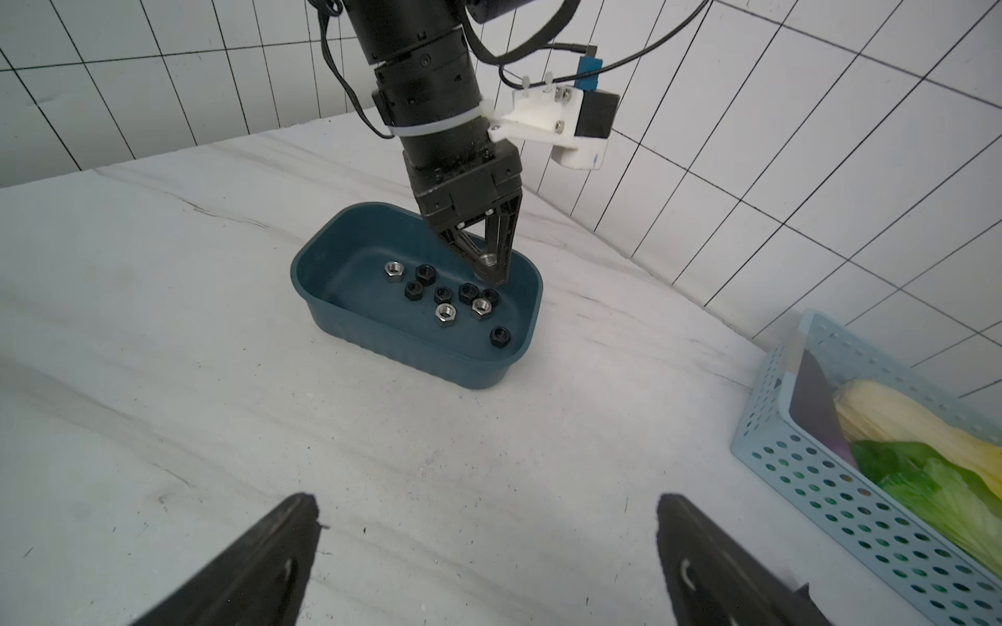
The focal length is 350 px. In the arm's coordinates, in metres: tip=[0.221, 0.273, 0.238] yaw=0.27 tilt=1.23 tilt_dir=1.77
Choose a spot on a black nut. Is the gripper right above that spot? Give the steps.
Black nut: at (467, 290)
Spot straight below the gripper: (428, 610)
Error right in the picture ≈ 0.013 m
Error up in the picture ≈ 0.301 m
Picture right, in the arm's axes = (cos(yaw), sin(yaw)) = (cos(0.27), sin(0.27)) = (0.964, 0.267)
Picture up, in the arm's axes = (-sin(yaw), cos(yaw)) = (-0.267, 0.964)
Move = error right · picture right + error up · picture up = 0.013 · (0.964, 0.267) + 0.301 · (-0.267, 0.964) = (-0.068, 0.294) m
Target = tip + move = (0.221, 0.273) + (-0.068, 0.294) = (0.153, 0.567) m
Distance to move = √((-0.068)² + 0.294²) = 0.302 m
Lined up (within 0.02 m)? 0.302 ≥ 0.02, so no
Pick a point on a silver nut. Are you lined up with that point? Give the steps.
Silver nut: at (394, 268)
Spot straight below the gripper: (428, 610)
Error right in the picture ≈ -0.082 m
Error up in the picture ≈ 0.316 m
Picture right, in the arm's axes = (cos(yaw), sin(yaw)) = (cos(0.27), sin(0.27)) = (0.964, 0.267)
Picture up, in the arm's axes = (-sin(yaw), cos(yaw)) = (-0.267, 0.964)
Move = error right · picture right + error up · picture up = -0.082 · (0.964, 0.267) + 0.316 · (-0.267, 0.964) = (-0.163, 0.283) m
Target = tip + move = (0.221, 0.273) + (-0.163, 0.283) = (0.058, 0.556) m
Distance to move = √((-0.163)² + 0.283²) = 0.327 m
Lined up (within 0.02 m)? 0.327 ≥ 0.02, so no
